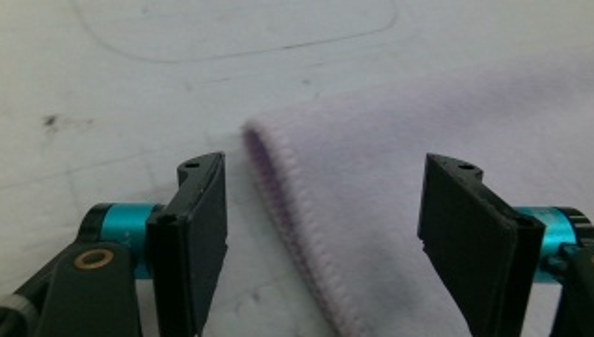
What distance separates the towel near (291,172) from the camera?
4.9 in
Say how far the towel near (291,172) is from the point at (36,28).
3.7 in
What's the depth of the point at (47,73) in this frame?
4.6 in
